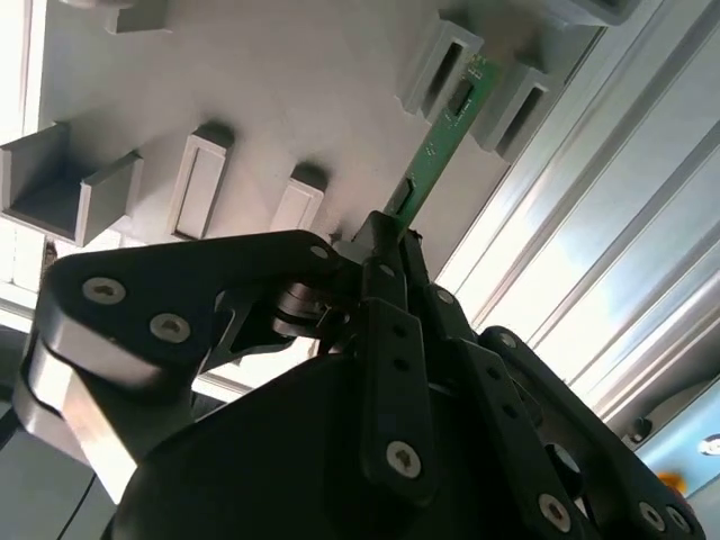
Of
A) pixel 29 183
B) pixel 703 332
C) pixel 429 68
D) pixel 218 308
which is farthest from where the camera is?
pixel 703 332

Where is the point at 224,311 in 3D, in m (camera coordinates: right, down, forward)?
(-0.029, 0.010, 0.096)

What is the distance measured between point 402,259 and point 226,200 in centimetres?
11.2

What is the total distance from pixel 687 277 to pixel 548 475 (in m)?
0.225

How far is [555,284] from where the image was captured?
24.6cm

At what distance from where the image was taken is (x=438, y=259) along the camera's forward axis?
23.6 cm

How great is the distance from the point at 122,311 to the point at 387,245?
3.31 inches

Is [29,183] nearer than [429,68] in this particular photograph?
No

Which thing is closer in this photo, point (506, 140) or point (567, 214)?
point (506, 140)

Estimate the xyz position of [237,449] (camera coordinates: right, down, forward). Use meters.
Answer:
(-0.017, 0.026, 0.064)

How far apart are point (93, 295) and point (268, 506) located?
1.72 inches

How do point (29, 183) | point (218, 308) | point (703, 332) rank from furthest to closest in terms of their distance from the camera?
point (703, 332)
point (29, 183)
point (218, 308)

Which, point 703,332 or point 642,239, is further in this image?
point 703,332

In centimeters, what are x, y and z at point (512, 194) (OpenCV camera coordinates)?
(7.6, -3.6, 22.0)

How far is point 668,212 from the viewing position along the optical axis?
0.221 metres

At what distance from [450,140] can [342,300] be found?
74 millimetres

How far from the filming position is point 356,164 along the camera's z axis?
209mm

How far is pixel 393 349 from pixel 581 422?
50 millimetres

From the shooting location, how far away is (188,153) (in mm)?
198

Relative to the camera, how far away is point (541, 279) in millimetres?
245

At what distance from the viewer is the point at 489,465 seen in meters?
0.075

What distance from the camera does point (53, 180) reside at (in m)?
0.208

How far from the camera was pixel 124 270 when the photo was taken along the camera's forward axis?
3.14 inches
